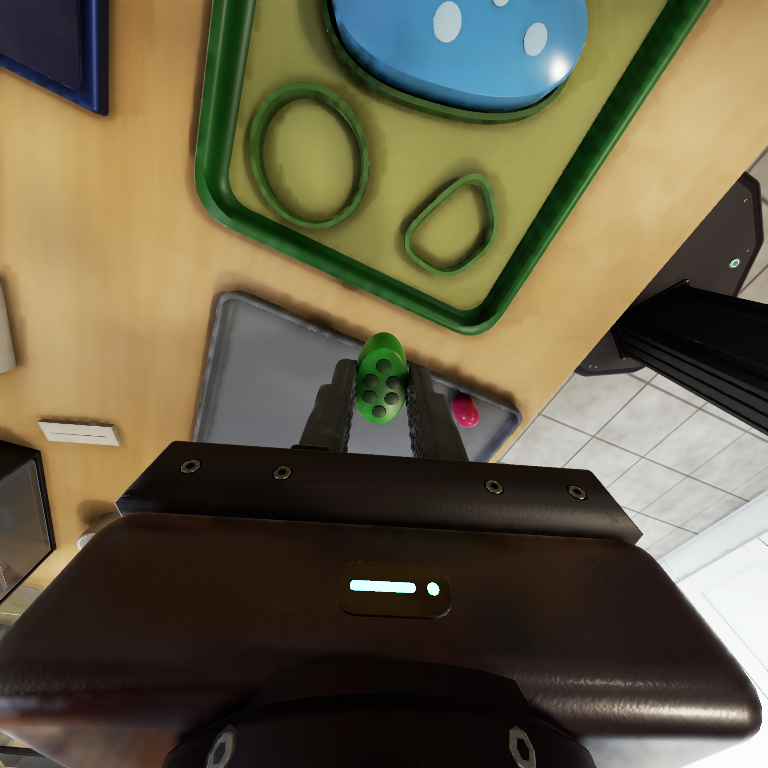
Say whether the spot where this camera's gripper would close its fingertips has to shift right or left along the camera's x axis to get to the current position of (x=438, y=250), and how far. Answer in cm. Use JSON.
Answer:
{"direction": "right", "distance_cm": 3.6}

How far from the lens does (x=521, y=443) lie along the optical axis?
1289 mm

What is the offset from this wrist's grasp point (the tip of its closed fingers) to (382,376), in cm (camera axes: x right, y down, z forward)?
(0.0, -0.1, -1.1)

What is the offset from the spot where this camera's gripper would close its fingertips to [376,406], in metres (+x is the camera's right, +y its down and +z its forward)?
(-0.003, 0.016, -0.003)

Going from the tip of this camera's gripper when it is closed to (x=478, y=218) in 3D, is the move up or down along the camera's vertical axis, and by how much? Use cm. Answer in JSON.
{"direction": "up", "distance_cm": 9.7}

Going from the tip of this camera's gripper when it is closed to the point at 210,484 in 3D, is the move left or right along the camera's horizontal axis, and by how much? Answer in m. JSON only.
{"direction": "left", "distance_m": 0.036}

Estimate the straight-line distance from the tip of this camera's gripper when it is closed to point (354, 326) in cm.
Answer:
7.3

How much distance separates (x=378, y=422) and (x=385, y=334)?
49 millimetres

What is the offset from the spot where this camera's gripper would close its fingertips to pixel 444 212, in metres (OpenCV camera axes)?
(0.038, -0.100, 0.014)

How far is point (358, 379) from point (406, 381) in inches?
0.99

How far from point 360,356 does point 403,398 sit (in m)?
0.033

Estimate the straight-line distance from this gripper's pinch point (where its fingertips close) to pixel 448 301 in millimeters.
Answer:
81

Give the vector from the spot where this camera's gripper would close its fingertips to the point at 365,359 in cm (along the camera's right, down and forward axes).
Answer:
(-0.8, -0.9, -1.5)

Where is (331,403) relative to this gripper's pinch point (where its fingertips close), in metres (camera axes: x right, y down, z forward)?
(-0.020, 0.011, -0.046)

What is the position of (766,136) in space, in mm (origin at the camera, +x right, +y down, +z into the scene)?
(216, -140, 167)

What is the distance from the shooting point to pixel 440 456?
9.7cm

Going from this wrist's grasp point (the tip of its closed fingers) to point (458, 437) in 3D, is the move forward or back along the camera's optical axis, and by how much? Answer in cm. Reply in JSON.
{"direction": "back", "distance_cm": 5.6}

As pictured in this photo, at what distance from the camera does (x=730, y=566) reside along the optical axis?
4.640 feet

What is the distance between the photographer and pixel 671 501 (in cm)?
147.5

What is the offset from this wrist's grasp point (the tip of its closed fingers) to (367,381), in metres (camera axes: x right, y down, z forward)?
(-0.007, 0.002, -0.011)
